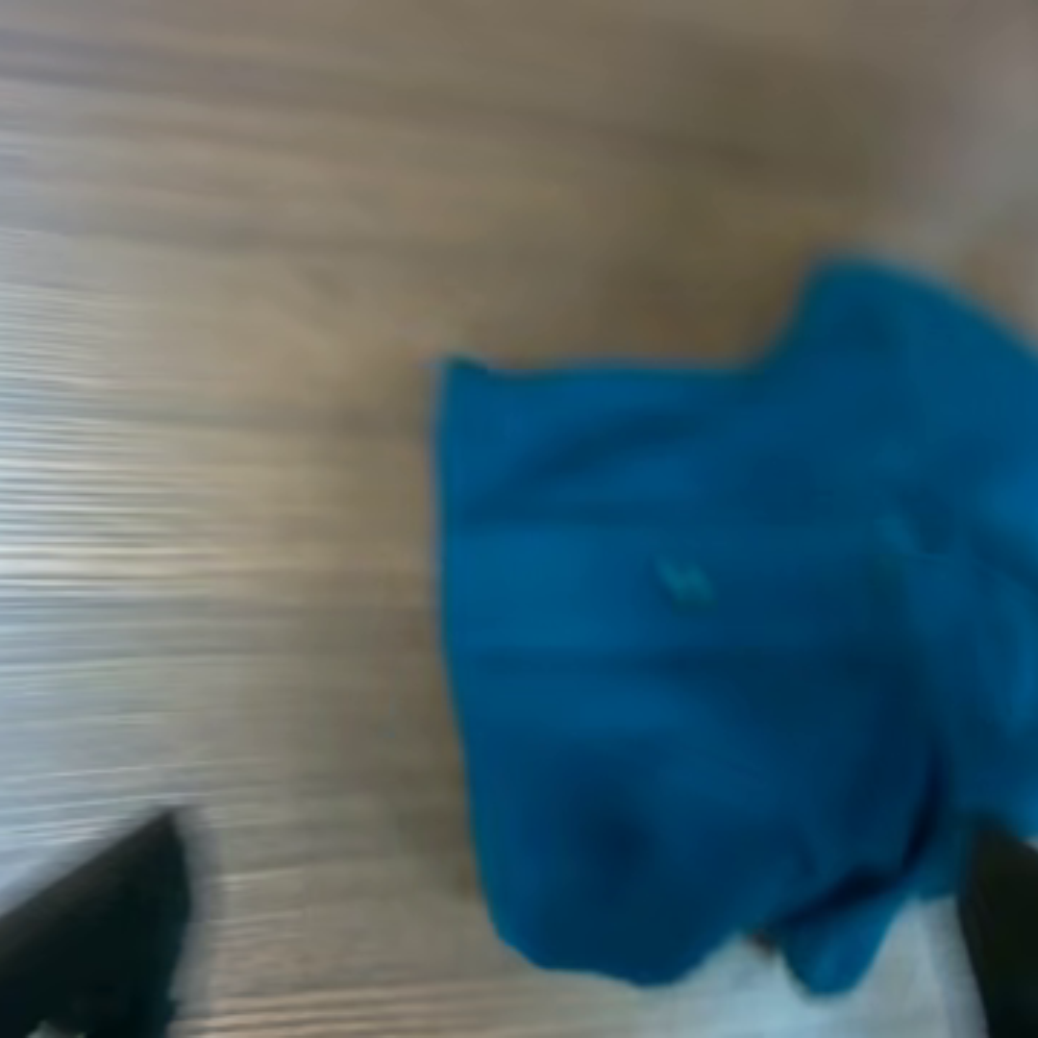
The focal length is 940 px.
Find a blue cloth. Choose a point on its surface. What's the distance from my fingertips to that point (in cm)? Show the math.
Where the fingertips would meet: at (572, 852), depth ≈ 9.5 cm
Blue cloth: at (814, 560), depth ≈ 32.4 cm
Forward = object depth - fingertip depth = 32.4 - 9.5 = 22.9 cm
Right of the fingertips ≈ 8.2 cm
Down from the fingertips ≈ -2.0 cm
Distance = √(forward² + right² + down²) = √(22.9² + 8.2² + (-2.0)²) = 24.4 cm
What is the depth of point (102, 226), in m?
0.265
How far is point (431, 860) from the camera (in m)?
0.297
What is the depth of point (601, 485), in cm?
30.2
